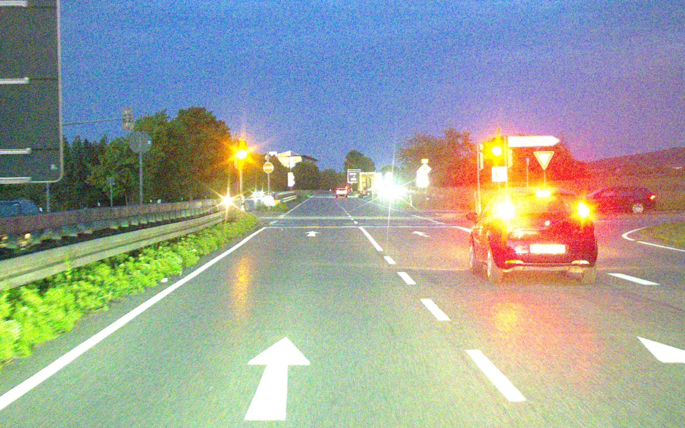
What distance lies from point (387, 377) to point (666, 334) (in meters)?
4.34

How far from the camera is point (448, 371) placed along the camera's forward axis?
11674 millimetres

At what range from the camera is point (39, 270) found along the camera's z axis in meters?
15.6

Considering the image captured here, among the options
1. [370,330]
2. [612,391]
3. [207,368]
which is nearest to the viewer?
[612,391]

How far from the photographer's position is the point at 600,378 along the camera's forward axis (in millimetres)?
11217

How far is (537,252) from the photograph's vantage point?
2095 centimetres

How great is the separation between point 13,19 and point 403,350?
9858 mm

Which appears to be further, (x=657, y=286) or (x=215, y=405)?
(x=657, y=286)

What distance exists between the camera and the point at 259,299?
18714 millimetres

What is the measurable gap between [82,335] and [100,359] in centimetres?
208

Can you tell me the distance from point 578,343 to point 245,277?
33.1 ft

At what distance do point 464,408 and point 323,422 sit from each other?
1.06 metres

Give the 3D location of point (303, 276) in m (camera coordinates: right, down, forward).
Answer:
(-0.63, 1.02, 23.34)

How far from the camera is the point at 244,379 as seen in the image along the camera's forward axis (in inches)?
436

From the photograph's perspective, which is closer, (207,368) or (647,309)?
(207,368)

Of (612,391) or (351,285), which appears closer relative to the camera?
(612,391)

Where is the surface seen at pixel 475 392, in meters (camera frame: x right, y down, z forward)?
(0.98, 1.32, 10.54)

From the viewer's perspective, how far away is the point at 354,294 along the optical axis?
19.6 m

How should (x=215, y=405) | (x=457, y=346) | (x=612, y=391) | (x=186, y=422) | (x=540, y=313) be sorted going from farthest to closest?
(x=540, y=313), (x=457, y=346), (x=612, y=391), (x=215, y=405), (x=186, y=422)

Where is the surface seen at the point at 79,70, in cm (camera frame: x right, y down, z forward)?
(-377, -204, 2040)

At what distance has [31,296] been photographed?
1483 centimetres

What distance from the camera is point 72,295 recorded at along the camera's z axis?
1487 cm

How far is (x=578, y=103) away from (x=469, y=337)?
175 ft
